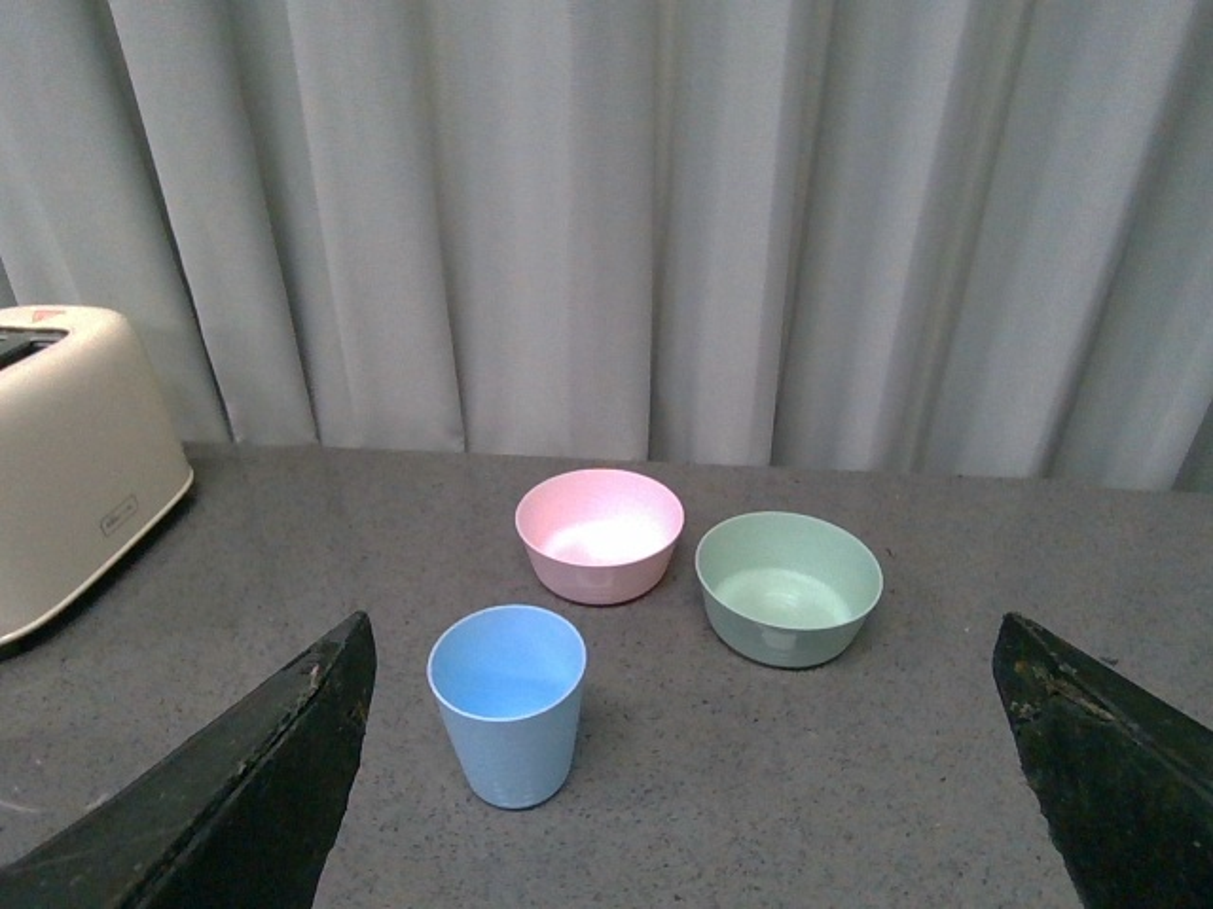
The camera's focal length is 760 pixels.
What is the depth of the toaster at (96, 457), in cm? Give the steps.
Actual span ≈ 19.7 cm
Edge pixels: (96, 309), (96, 578)
Apparent span = 578 - 309 = 269 px
Depth = focal length × actual span / apparent span = 760 × 19.7 / 269 = 55.7 cm
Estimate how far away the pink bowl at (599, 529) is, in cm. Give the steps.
Actual span ≈ 11.2 cm
Edge pixels: (520, 535), (677, 535)
Apparent span = 677 - 520 = 157 px
Depth = focal length × actual span / apparent span = 760 × 11.2 / 157 = 54.2 cm
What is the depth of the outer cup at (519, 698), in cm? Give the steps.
Actual span ≈ 9.9 cm
Edge pixels: (487, 610), (554, 793)
Apparent span = √((554 - 487)² + (793 - 610)²) = 195 px
Depth = focal length × actual span / apparent span = 760 × 9.9 / 195 = 38.6 cm
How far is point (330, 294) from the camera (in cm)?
63.5
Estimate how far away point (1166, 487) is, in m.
0.67
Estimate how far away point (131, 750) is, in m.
0.42
